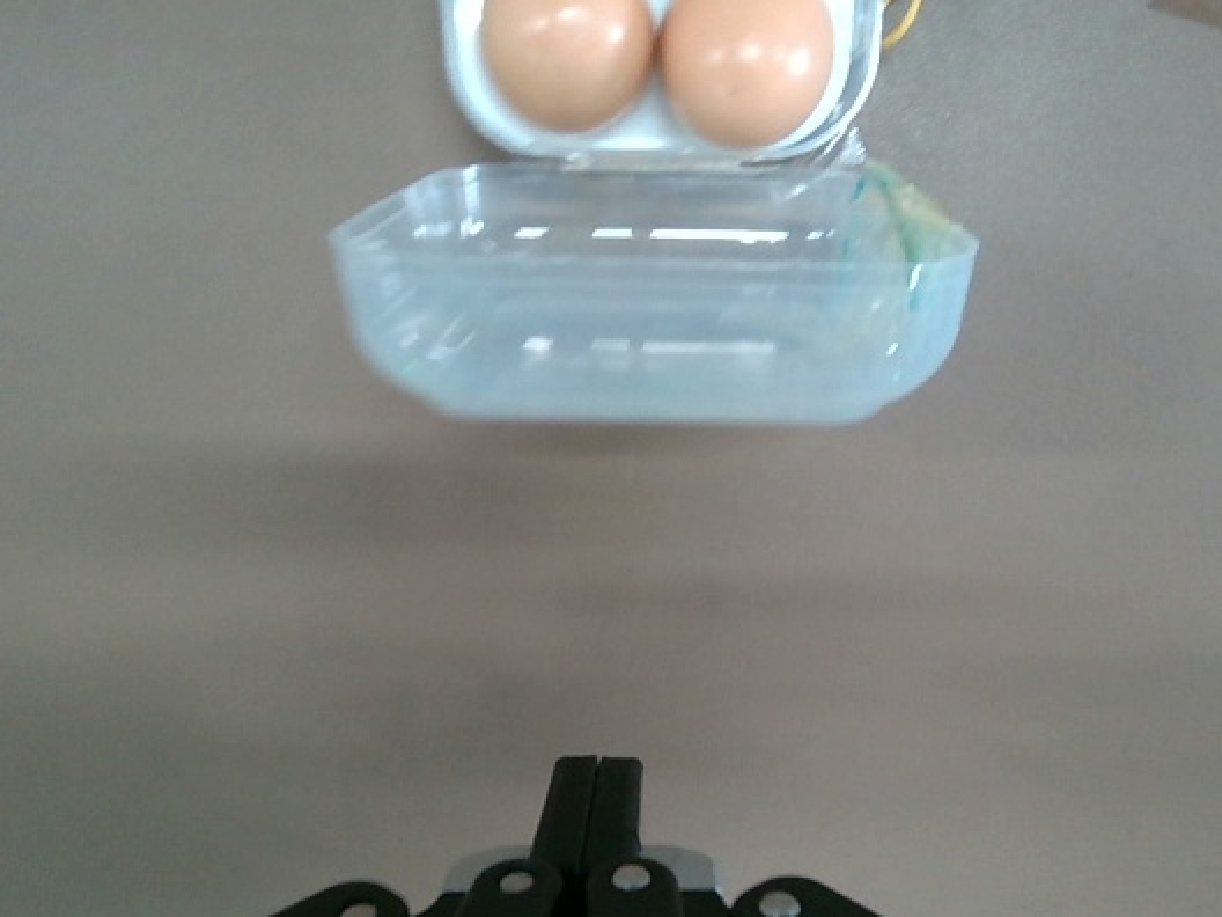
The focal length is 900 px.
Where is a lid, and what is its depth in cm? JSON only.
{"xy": [558, 292], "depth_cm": 16.7}
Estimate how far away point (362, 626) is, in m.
0.279
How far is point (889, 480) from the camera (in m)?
0.267
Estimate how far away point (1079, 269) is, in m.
0.253
